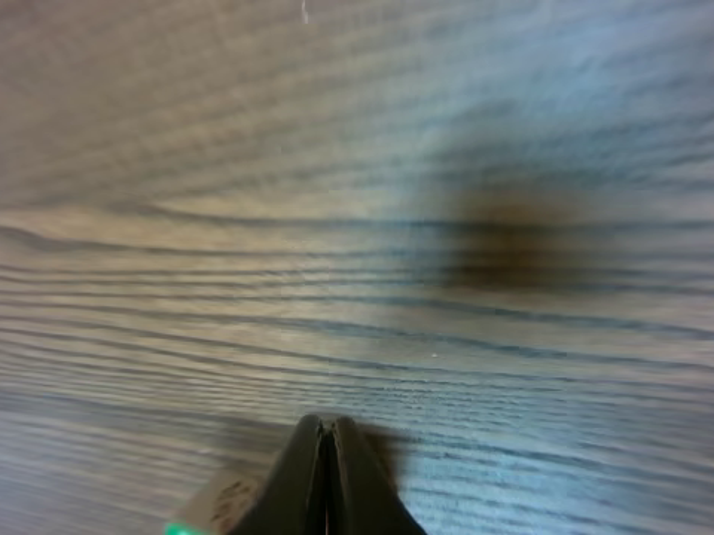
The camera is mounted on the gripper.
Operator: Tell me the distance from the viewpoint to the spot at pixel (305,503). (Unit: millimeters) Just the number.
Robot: 61
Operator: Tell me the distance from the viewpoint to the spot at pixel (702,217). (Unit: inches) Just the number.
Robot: 4.5
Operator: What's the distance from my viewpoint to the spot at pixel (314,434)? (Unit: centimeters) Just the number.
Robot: 8.2
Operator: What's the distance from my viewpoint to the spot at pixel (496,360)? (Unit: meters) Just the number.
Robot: 0.131
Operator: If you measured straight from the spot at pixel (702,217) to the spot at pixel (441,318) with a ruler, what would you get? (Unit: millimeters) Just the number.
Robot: 64
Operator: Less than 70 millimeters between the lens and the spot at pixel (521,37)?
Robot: No.
